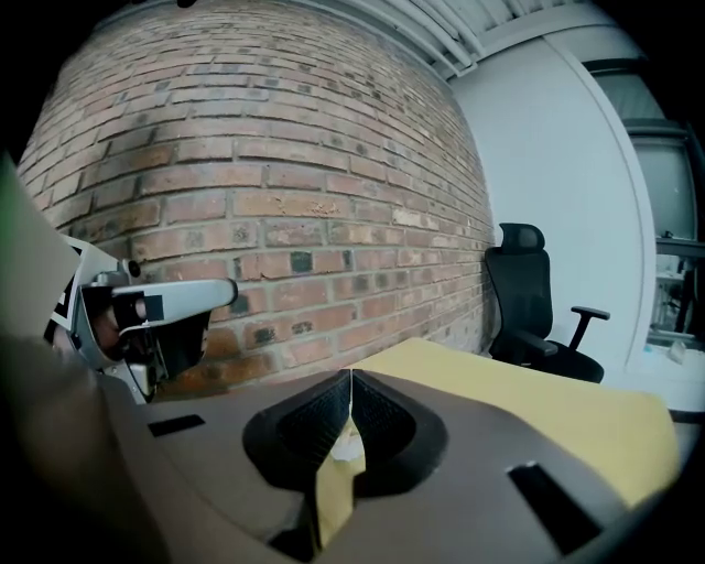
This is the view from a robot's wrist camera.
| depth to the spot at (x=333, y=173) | 32.2 centimeters. |
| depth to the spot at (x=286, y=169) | 27.2 centimeters. |
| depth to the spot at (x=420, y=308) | 49.6 centimeters. |
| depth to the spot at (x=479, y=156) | 86.1 centimeters. |
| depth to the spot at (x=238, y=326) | 25.1 centimeters. |
